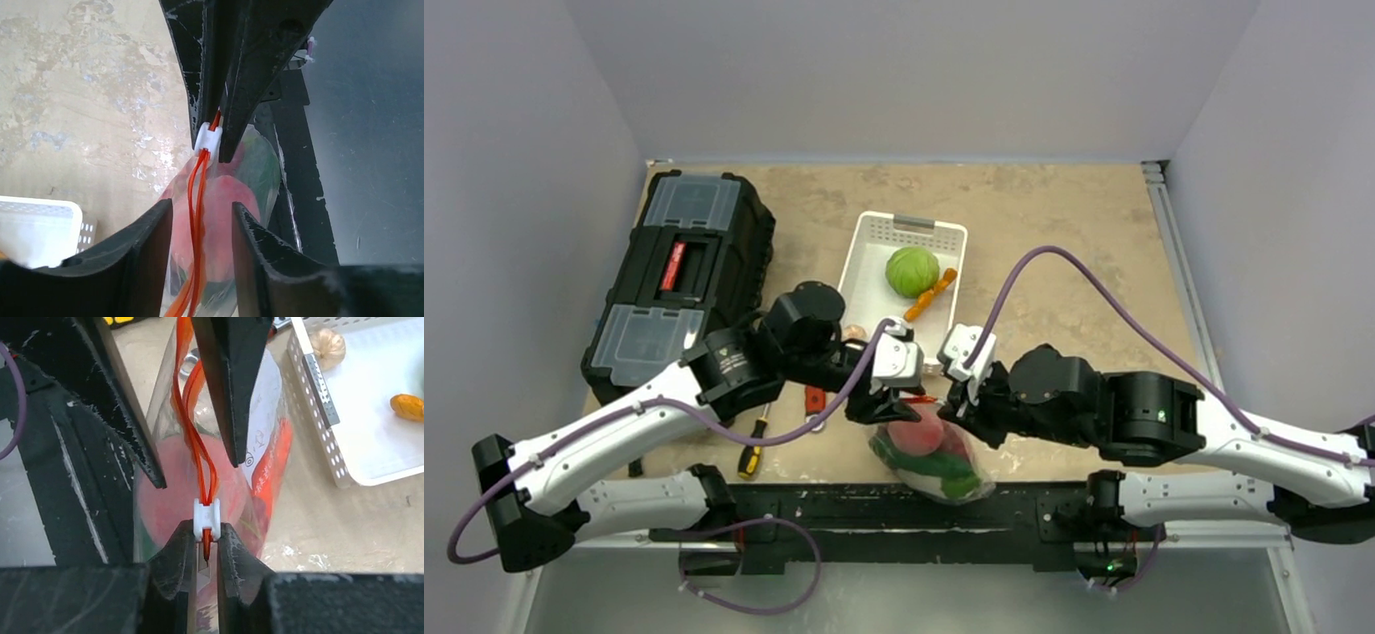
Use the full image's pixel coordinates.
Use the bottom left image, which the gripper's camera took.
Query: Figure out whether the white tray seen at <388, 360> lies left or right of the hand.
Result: right
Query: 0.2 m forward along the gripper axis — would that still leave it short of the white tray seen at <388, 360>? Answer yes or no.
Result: Yes
